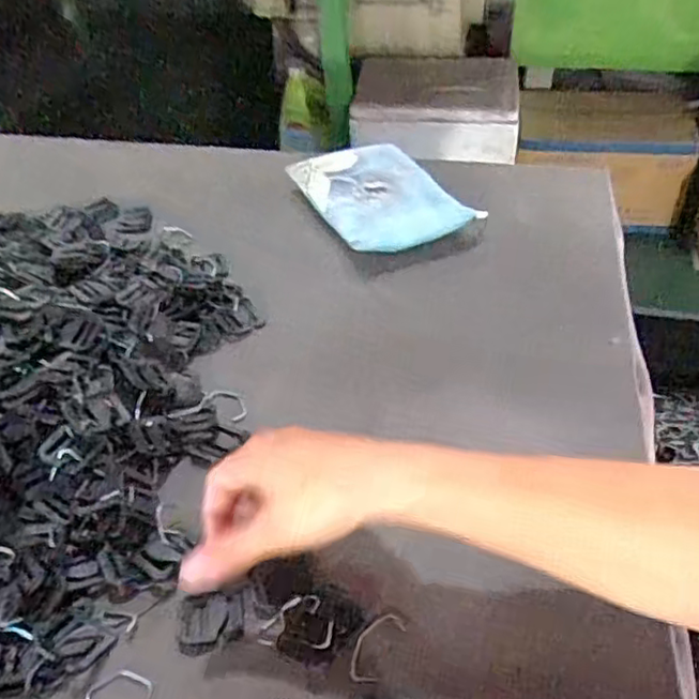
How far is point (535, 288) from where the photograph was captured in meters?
0.585

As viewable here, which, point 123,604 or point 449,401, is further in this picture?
point 449,401

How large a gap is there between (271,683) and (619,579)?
0.594 ft

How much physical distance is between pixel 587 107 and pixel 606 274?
1.207 m

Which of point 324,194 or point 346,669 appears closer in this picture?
point 346,669

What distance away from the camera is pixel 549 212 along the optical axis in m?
0.669

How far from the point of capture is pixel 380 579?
15.01 inches

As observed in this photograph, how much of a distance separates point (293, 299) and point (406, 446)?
260 millimetres

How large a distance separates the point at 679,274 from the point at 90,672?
57.08 inches

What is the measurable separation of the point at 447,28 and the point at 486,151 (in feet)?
1.188

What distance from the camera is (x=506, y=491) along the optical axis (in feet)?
1.050

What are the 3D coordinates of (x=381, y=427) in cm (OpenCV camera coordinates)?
(2.4, 5.7, 50.3)

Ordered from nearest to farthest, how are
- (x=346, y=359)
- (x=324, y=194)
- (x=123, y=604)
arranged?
(x=123, y=604)
(x=346, y=359)
(x=324, y=194)

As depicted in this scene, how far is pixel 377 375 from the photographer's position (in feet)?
1.726

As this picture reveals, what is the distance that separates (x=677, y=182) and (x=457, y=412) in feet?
4.195

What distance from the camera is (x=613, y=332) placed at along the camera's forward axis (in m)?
0.525

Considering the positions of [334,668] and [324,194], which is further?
[324,194]

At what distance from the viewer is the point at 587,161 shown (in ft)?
5.057

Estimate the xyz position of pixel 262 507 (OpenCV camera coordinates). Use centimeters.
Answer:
(-4.3, 7.9, 34.8)

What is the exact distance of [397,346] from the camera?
1.779 ft

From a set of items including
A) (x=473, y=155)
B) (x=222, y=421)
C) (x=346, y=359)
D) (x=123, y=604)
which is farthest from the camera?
(x=473, y=155)

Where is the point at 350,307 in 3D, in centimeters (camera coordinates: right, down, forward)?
(0.2, -3.4, 57.5)

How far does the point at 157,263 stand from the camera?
23.76 inches
